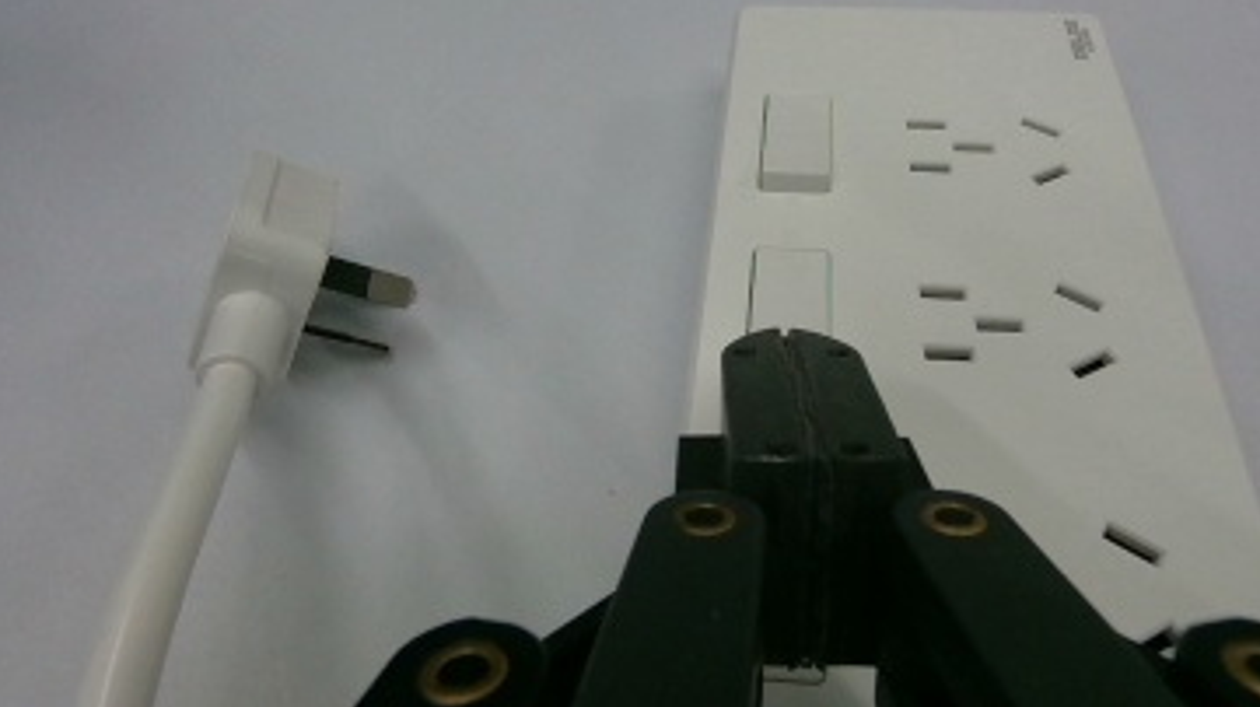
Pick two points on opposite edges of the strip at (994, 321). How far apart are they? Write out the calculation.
Actual size ≈ 8.3 cm
Opposite edges: (701, 314), (1197, 327)
Apparent size = sqrt((1197 - 701)^2 + (327 - 314)^2) = 496 px
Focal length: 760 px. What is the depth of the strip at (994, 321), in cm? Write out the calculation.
Depth = focal length * actual size / apparent size = 760 * 8.3 / 496 = 12.7 cm
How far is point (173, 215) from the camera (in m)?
0.184
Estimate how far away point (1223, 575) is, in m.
0.102
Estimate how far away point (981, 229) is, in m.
0.139
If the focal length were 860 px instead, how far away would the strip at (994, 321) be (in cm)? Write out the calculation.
Depth = focal length * actual size / apparent size = 860 * 8.3 / 496 = 14.4 cm
